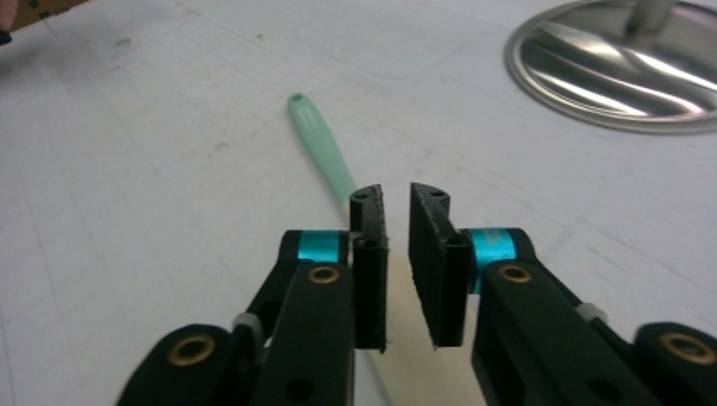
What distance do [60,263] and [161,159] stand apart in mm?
79

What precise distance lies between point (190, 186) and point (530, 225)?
182mm

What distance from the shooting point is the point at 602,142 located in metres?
0.186

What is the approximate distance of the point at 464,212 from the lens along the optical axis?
172 mm

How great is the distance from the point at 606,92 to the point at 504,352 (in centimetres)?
20.0

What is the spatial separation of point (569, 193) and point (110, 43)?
43.9 centimetres

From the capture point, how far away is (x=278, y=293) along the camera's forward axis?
2.80 inches

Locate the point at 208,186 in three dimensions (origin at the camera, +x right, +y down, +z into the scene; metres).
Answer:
(-0.086, -0.009, 0.211)

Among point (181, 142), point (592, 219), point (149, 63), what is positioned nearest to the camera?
point (592, 219)

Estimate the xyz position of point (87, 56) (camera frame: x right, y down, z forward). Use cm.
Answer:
(-26.9, -14.5, 36.2)

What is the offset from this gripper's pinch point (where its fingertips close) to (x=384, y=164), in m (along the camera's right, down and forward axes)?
(0.006, -0.027, 0.088)

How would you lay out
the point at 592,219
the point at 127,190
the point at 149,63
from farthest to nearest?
the point at 149,63 > the point at 127,190 > the point at 592,219

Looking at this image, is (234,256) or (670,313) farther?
(234,256)

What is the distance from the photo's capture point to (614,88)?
202 mm

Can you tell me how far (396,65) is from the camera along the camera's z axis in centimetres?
26.2

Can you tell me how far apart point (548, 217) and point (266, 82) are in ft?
0.701

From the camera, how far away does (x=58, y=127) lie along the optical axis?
28.1 cm

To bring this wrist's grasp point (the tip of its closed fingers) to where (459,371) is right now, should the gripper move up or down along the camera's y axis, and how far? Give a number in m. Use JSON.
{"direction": "down", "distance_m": 0.053}

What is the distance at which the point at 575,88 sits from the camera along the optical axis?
20.8 cm

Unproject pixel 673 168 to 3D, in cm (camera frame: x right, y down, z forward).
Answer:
(14.6, -1.6, 16.9)

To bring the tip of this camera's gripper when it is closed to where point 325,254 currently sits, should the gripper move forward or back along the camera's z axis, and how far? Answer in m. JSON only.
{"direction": "back", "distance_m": 0.035}

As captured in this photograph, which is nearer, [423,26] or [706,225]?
[706,225]

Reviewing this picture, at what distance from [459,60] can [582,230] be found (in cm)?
15.0

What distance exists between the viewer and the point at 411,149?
20.5 cm

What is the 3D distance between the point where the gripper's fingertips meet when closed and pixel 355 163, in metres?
0.097

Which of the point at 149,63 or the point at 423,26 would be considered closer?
the point at 423,26

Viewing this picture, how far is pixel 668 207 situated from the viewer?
0.515 ft
